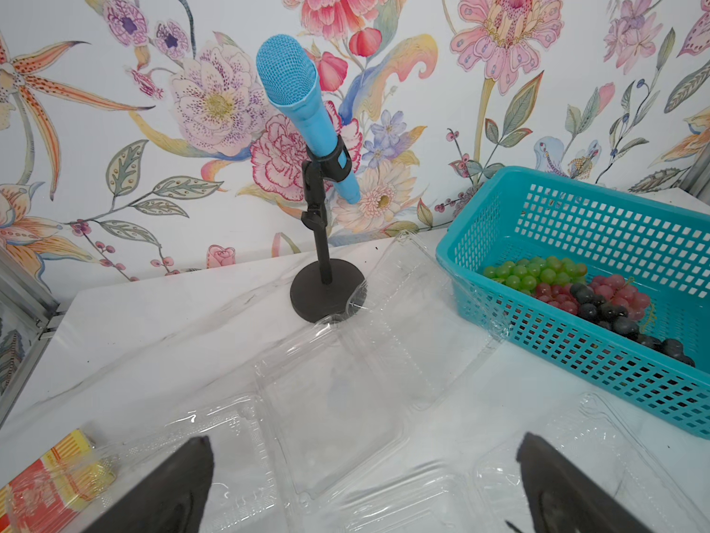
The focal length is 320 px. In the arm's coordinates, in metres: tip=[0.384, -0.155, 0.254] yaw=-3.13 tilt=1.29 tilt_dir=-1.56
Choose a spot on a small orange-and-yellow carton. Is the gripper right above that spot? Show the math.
Small orange-and-yellow carton: pixel (41, 484)
Where the gripper would land: below the picture
Offset right in the picture ≈ -0.306 m
Offset up in the picture ≈ 0.057 m
Picture right, in the arm's axes = (cos(yaw), sin(yaw)) = (cos(-3.13), sin(-3.13)) = (-1.000, -0.012)
Picture up, in the arm's axes = (-sin(yaw), cos(yaw)) = (0.012, -1.000)
Move = offset right × picture right + offset up × picture up = -0.306 × (-1.000, -0.012) + 0.057 × (0.012, -1.000) = (0.307, -0.053) m
Goal = tip + move = (0.384, -0.155) + (0.307, -0.053) = (0.691, -0.208) m
Distance to move = √(0.307² + (-0.053)²) = 0.312 m
Lined up (within 0.02 m)? 0.312 ≥ 0.02, so no
